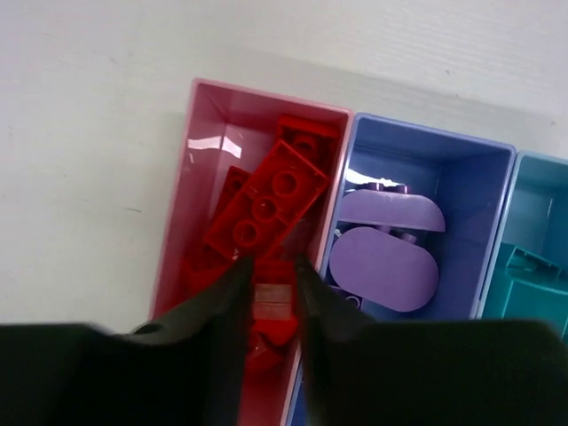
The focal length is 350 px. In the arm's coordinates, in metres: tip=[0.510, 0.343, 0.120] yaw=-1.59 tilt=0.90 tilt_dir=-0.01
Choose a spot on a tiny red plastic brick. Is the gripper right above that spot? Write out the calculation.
Tiny red plastic brick: at (273, 297)
Going straight down, the gripper lands at: (276, 254)
Offset right in the picture ~ -0.001 m
Offset up in the picture ~ -0.019 m
Picture right, in the arm's axes = (cos(yaw), sin(yaw)) = (cos(-1.59), sin(-1.59)) = (-0.019, -1.000)
Picture up, in the arm's axes = (-sin(yaw), cos(yaw)) = (1.000, -0.019)
Move = offset right * picture right + offset up * picture up = -0.001 * (-0.019, -1.000) + (-0.019) * (1.000, -0.019) = (-0.019, 0.001) m
Goal = tip + move = (0.510, 0.343) + (-0.019, 0.001) = (0.491, 0.344) m
Distance to move = sqrt((-0.019)**2 + 0.001**2) = 0.019 m
Lined up (within 0.02 m)? 0.019 < 0.02, so yes
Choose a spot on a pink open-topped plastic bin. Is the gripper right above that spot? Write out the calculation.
Pink open-topped plastic bin: at (197, 169)
Going straight down, the gripper lands at: (276, 254)
Offset right in the picture ~ -0.041 m
Offset up in the picture ~ 0.045 m
Picture right, in the arm's axes = (cos(yaw), sin(yaw)) = (cos(-1.59), sin(-1.59)) = (-0.019, -1.000)
Picture up, in the arm's axes = (-sin(yaw), cos(yaw)) = (1.000, -0.019)
Move = offset right * picture right + offset up * picture up = -0.041 * (-0.019, -1.000) + 0.045 * (1.000, -0.019) = (0.046, 0.040) m
Goal = tip + move = (0.510, 0.343) + (0.046, 0.040) = (0.556, 0.383) m
Distance to move = sqrt(0.046**2 + 0.040**2) = 0.061 m
Lined up (within 0.02 m)? 0.061 >= 0.02, so no
